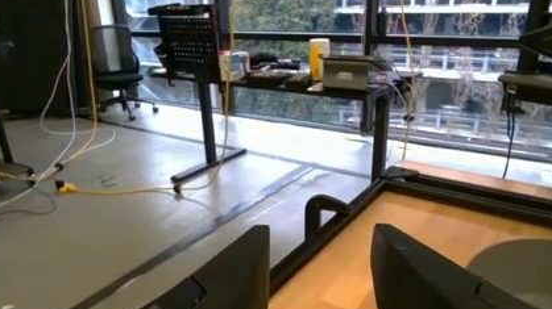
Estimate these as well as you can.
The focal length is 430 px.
depth excess of the spot at pixel (278, 42) over the spot at pixel (54, 272): 1.58 m
real distance the spot at pixel (74, 243) to the spot at pixel (23, 126): 2.62 m
proximity winner the spot at pixel (191, 121) vs the spot at pixel (74, 243): the spot at pixel (74, 243)
farther from camera (the spot at pixel (23, 126) vs the spot at pixel (511, 88)): the spot at pixel (23, 126)
the spot at pixel (32, 78) observed depth: 4.01 m
distance the spot at pixel (278, 42) to the spot at pixel (54, 272): 2.46 m
